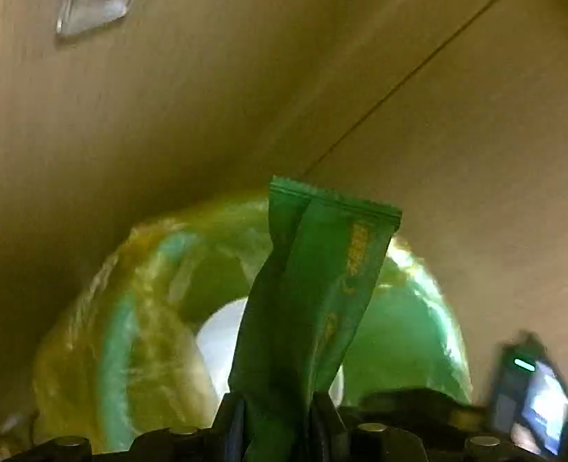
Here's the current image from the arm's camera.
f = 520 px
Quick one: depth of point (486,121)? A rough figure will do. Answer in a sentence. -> I'd estimate 384mm.
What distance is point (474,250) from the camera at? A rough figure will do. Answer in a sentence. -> That's 461mm.
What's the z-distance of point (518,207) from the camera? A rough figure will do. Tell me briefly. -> 403mm, roughly.
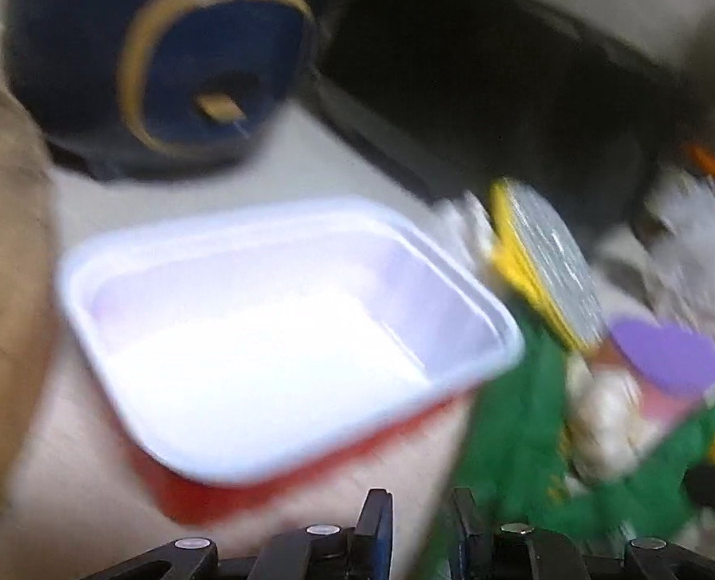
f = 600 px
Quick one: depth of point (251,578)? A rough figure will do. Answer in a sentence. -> I'd estimate 80mm.
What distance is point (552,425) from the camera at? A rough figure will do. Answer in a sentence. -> That's 260mm.
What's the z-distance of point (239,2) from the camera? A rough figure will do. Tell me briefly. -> 287mm, roughly.
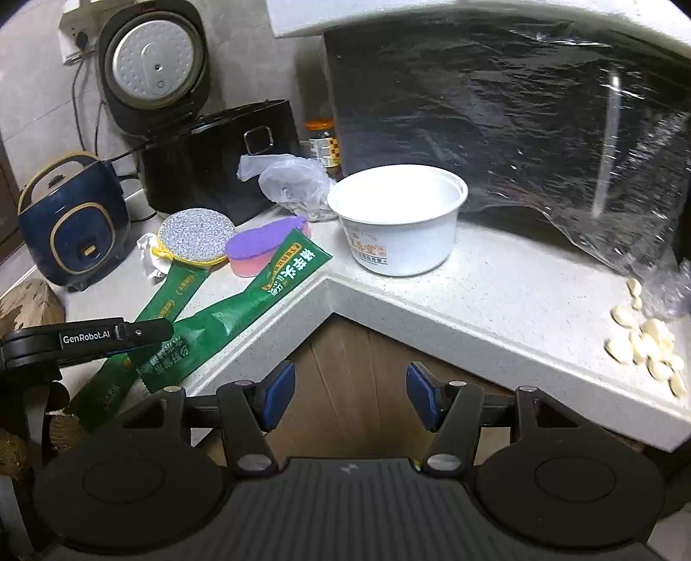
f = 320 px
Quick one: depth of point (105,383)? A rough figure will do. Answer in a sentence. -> I'd estimate 241mm.
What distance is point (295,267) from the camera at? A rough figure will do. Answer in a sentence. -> That's 342mm.
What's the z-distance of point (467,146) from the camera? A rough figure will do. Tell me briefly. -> 319mm, roughly.
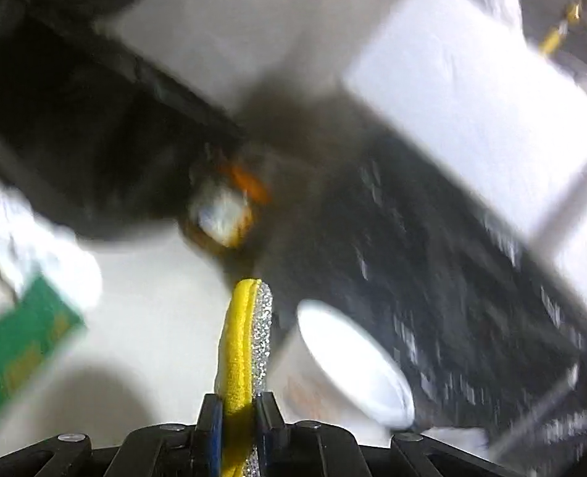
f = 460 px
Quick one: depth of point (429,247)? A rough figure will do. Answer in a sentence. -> I'd estimate 477mm.
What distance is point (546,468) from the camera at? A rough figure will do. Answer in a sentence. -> That's 450mm.
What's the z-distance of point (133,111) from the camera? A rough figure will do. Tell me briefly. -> 374mm, roughly.
